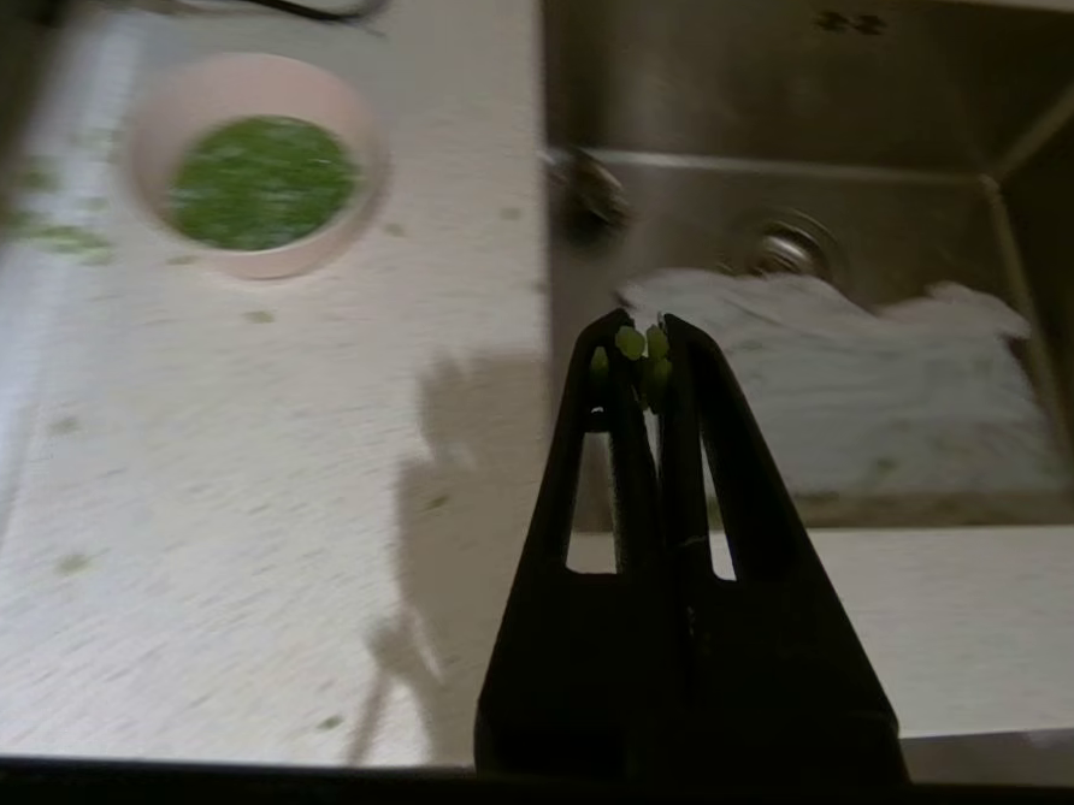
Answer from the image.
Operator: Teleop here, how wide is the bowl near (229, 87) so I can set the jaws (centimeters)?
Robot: 12.5cm
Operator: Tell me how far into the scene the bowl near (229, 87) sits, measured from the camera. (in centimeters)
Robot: 40.9cm
